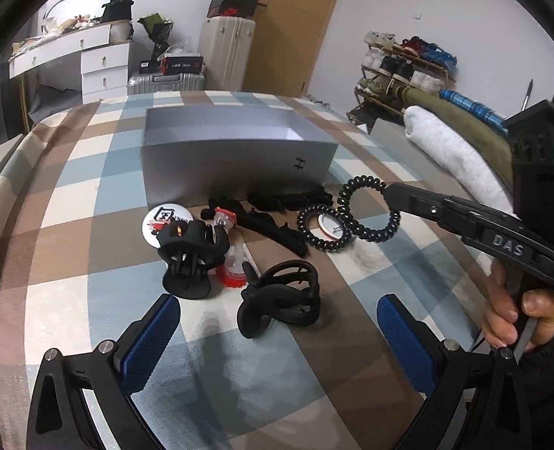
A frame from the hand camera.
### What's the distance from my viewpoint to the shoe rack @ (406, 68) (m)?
approximately 1.036 metres

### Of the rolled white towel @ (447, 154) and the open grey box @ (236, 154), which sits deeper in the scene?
the rolled white towel

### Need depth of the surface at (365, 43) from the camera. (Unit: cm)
approximately 145.1 centimetres

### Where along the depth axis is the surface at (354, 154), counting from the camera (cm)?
approximately 39.0 centimetres

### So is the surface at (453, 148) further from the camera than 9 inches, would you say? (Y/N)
Y

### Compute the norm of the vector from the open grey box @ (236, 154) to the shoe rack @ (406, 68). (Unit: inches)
approximately 59.6 inches

